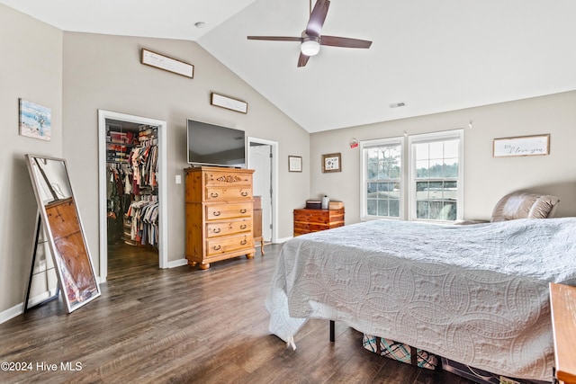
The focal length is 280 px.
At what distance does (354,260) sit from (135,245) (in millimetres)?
4897

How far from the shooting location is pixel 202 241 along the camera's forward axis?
12.6 feet

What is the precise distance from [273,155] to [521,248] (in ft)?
14.2

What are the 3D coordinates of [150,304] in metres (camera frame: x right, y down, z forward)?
(-1.31, 1.07, 2.68)

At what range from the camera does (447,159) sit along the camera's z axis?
4.55 metres

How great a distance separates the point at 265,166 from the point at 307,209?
1.26m

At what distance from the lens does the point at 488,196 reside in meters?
4.13

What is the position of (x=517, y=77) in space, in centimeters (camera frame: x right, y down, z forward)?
(287, -143, 352)

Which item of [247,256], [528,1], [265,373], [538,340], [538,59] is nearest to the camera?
[538,340]

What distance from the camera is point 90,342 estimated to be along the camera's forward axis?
203 centimetres

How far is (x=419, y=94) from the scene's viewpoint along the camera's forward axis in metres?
4.24

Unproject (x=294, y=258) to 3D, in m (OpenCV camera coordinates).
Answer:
(0.05, 0.48, 2.01)

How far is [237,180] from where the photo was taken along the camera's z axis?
4234 mm

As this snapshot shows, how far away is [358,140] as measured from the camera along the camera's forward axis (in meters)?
5.53

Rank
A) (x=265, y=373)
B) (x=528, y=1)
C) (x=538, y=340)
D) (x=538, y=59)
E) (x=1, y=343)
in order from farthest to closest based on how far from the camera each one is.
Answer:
(x=538, y=59) → (x=528, y=1) → (x=1, y=343) → (x=265, y=373) → (x=538, y=340)

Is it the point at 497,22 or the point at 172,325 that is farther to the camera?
the point at 497,22

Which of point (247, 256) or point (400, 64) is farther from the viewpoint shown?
point (247, 256)

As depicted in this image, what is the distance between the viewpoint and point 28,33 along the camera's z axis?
2602mm

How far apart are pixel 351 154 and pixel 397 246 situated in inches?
159

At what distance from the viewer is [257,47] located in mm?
4062

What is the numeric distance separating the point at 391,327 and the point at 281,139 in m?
4.48

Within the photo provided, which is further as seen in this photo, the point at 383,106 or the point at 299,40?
the point at 383,106

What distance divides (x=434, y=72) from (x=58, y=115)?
449 centimetres
